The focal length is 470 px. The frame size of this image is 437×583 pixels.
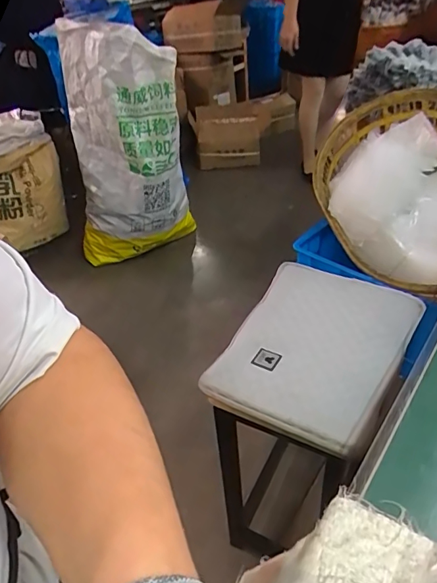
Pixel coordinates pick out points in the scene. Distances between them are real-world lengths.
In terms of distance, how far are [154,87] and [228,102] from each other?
54.02 inches

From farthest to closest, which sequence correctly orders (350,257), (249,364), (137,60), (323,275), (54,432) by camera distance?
(137,60) → (350,257) → (323,275) → (249,364) → (54,432)

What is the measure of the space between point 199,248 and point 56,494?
2102 millimetres

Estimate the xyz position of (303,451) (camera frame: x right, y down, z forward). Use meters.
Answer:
(0.197, 0.372, 1.084)

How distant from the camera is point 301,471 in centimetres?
109.2

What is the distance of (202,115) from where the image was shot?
2.478 metres

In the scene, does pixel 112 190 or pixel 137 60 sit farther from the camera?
pixel 112 190

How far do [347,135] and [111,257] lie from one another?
99.4 cm

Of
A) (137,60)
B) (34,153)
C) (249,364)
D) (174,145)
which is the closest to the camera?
(249,364)

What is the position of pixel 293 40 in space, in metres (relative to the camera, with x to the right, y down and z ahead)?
(0.310, -1.032, 1.911)

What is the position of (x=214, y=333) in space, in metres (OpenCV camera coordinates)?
(-0.013, 0.158, 1.732)

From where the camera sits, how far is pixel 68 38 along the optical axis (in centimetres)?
151.8

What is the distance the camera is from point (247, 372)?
0.699 m

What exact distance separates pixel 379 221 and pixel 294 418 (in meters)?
0.740

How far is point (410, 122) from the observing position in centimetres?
122.4

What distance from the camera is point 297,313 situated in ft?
2.569

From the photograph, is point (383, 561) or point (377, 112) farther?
point (377, 112)

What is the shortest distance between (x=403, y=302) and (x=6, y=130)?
67.54 inches

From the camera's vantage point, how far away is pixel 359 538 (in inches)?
10.89

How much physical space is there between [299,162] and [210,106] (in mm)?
591

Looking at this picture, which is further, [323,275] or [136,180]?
[136,180]

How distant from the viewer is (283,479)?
112.4 centimetres

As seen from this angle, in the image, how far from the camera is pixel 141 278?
190.7 cm
